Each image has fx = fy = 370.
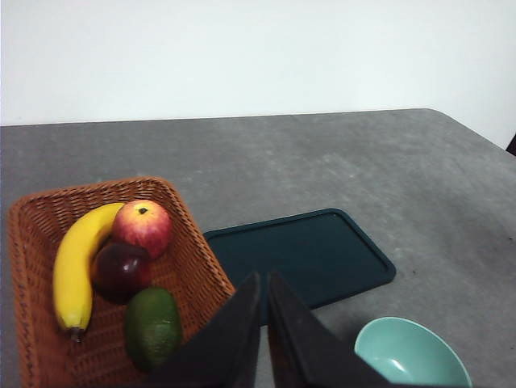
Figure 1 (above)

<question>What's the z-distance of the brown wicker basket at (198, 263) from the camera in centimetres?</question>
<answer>43.5 cm.</answer>
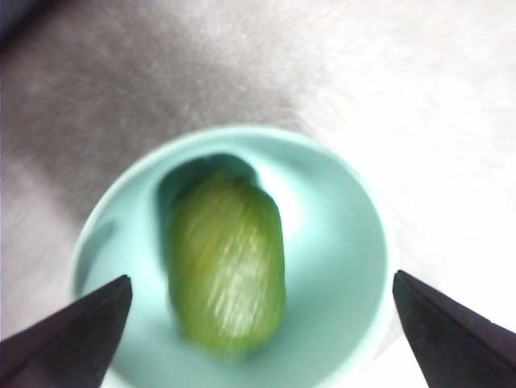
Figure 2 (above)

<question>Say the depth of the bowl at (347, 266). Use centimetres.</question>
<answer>16.8 cm.</answer>
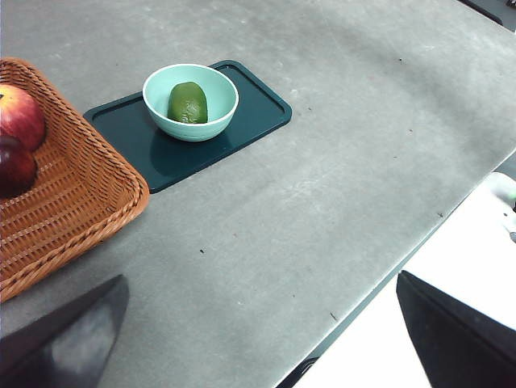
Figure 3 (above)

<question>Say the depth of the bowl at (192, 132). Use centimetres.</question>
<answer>46.7 cm.</answer>
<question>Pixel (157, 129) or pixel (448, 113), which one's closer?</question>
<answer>Pixel (157, 129).</answer>
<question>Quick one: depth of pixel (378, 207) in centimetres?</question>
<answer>49.1 cm.</answer>
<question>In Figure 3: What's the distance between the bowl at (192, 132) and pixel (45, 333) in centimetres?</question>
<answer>40.1 cm.</answer>
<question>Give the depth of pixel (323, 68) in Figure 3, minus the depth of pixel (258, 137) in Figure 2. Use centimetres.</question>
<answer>51.4 cm.</answer>
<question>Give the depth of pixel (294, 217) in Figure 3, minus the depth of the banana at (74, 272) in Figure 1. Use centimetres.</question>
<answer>6.8 cm.</answer>
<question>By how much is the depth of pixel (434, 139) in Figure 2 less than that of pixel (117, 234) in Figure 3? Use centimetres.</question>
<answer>20.0 cm.</answer>
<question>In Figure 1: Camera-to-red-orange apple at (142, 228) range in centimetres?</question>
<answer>43.1 cm.</answer>
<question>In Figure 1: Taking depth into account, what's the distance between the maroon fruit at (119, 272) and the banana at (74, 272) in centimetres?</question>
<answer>4.9 cm.</answer>
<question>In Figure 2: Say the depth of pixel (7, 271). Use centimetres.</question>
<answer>17.3 cm.</answer>
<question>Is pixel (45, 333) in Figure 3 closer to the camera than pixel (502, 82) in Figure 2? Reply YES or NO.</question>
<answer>YES.</answer>
